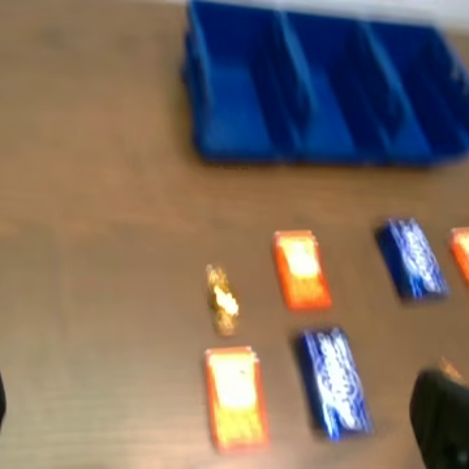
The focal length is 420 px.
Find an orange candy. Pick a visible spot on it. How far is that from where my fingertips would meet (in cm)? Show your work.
Where the fingertips would meet: pixel (199, 392), depth ~ 9.6 cm
Orange candy: pixel (233, 394), depth ~ 31.3 cm
Forward = object depth - fingertip depth = 31.3 - 9.6 = 21.7 cm
Right of the fingertips ~ 2.6 cm
Down from the fingertips ~ 8.2 cm
Total distance = sqrt(forward**2 + right**2 + down**2) = sqrt(21.7**2 + 2.6**2 + 8.2**2) = 23.3 cm
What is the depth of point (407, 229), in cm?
39.6
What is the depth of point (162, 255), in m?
0.36
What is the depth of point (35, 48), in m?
0.46
